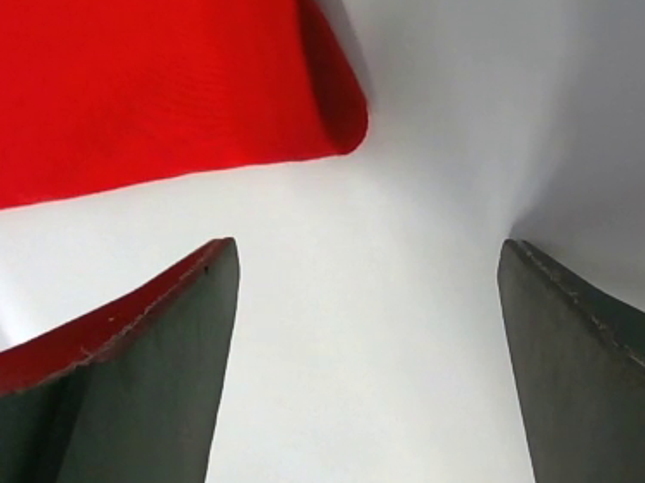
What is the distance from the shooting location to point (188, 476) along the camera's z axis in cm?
12.2

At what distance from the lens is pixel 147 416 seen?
96 mm

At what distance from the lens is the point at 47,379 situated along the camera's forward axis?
0.070 meters

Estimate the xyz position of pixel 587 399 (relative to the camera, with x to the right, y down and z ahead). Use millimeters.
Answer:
(37, 22, 93)

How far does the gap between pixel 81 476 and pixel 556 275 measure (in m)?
0.085

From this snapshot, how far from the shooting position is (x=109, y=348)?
0.280 feet

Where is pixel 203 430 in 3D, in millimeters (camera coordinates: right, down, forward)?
(-24, 36, 131)

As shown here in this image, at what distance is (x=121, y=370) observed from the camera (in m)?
0.085

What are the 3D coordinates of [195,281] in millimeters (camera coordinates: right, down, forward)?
(-24, 7, 120)

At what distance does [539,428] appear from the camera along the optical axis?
121 millimetres

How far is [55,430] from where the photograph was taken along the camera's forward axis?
0.232 ft

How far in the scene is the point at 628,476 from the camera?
8.0 cm

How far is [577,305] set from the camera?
102 mm
